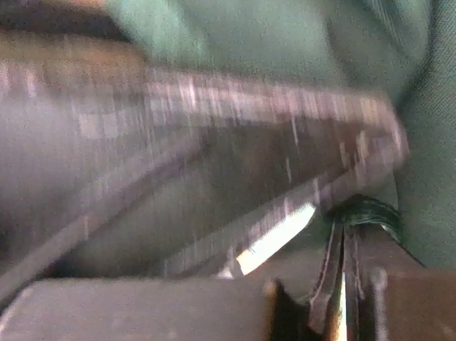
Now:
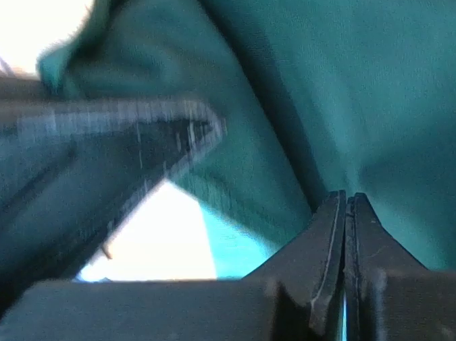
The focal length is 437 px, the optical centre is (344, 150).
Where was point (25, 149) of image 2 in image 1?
moved
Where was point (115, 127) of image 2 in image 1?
moved
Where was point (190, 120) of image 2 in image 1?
moved
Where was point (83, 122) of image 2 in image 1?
moved
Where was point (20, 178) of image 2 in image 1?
moved
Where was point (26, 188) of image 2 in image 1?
moved
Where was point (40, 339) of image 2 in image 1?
on the gripper
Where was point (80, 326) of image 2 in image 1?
on the gripper
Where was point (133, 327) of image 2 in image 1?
on the gripper
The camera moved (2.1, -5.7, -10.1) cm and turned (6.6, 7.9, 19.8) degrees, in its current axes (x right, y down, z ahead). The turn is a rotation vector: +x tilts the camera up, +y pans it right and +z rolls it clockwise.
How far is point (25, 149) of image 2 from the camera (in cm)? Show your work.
In image 1: it moved, so can't triangulate
Depth by eye ≈ 9.5 cm
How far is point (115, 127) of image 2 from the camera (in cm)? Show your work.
In image 1: it moved, so can't triangulate
Depth by eye ≈ 10.3 cm
